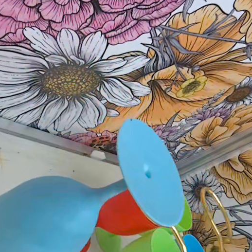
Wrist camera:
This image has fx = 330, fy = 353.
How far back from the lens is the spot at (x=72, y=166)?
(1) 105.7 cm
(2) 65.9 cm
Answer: (2)
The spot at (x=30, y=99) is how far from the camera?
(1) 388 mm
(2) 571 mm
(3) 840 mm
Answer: (2)
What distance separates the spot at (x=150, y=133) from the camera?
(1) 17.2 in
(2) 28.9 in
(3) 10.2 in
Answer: (3)
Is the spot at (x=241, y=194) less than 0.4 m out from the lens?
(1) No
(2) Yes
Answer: (1)
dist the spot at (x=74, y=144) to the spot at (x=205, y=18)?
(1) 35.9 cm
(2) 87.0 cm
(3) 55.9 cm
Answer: (1)
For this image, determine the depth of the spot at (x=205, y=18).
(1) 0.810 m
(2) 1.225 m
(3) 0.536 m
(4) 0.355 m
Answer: (3)
